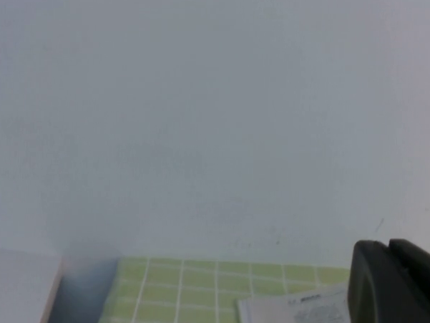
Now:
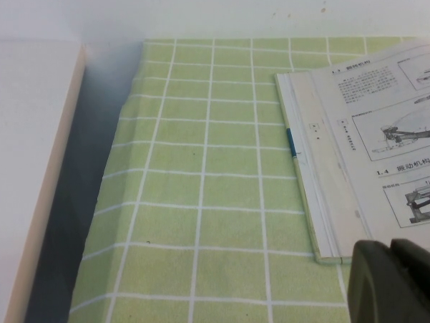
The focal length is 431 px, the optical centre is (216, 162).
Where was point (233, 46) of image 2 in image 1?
[200, 268]
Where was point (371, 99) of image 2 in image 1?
out of view
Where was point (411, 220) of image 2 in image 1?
out of view
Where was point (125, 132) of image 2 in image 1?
out of view
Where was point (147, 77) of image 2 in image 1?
[119, 298]
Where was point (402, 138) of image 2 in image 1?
out of view
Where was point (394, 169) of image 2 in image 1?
out of view
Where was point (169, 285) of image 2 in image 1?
out of view
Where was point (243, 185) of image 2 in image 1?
out of view
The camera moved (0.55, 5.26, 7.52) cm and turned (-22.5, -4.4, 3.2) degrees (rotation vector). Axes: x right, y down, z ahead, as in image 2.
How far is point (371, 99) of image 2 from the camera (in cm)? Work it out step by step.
Same point in image 1: out of view, so can't triangulate
Depth ≈ 44.0 cm
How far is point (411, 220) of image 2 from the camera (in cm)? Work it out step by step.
Same point in image 1: out of view, so can't triangulate
Depth ≈ 32.6 cm
